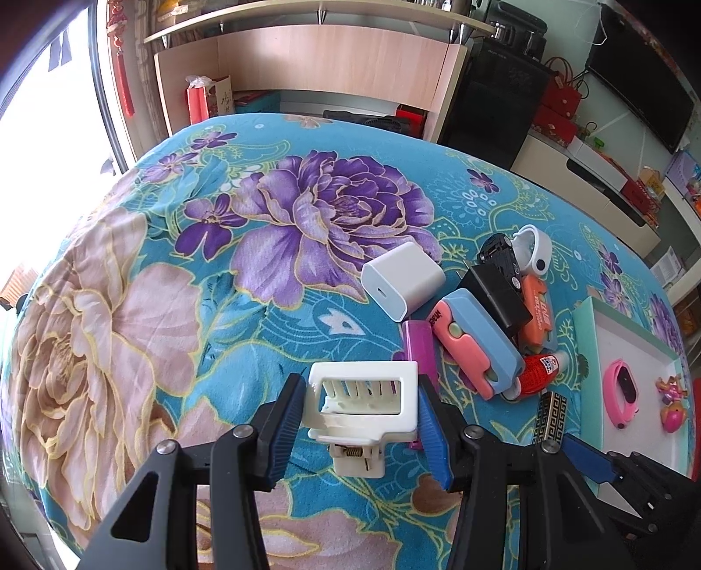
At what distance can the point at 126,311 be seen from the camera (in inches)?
5.94

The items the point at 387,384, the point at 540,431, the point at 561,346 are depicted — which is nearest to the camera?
the point at 387,384

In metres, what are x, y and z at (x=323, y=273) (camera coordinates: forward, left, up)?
(0.191, 0.023, 0.026)

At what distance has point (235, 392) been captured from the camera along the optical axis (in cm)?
13.9

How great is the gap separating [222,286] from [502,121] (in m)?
1.26

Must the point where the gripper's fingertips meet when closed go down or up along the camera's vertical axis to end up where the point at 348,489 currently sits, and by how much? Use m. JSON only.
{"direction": "down", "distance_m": 0.060}

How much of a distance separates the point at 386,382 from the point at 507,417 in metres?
0.11

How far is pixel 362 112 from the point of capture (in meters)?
1.24

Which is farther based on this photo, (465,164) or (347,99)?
(347,99)

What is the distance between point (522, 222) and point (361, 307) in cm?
23.0

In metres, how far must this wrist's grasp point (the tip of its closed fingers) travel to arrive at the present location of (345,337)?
0.04

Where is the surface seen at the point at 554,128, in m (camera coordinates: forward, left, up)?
(0.862, -1.023, 0.931)

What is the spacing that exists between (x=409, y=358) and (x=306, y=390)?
7.2cm

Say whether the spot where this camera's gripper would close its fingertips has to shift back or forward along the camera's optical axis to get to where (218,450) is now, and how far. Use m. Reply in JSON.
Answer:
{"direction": "back", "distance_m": 0.067}

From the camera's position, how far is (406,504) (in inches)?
4.63

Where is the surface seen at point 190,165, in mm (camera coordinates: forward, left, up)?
(245, 198, 173)

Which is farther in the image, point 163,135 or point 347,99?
point 347,99

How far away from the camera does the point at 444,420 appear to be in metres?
0.09

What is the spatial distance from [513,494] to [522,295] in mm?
146

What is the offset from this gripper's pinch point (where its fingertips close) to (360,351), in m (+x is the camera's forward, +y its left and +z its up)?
(0.033, -0.003, 0.009)

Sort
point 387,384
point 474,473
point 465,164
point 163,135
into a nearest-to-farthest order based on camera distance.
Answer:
point 474,473, point 387,384, point 465,164, point 163,135

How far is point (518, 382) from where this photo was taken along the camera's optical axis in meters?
0.15

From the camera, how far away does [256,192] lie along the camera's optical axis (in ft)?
0.74

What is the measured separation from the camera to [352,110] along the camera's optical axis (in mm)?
1247

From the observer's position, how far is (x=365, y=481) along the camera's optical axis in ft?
0.40

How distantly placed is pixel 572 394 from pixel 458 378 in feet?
0.39

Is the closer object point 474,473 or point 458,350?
point 474,473
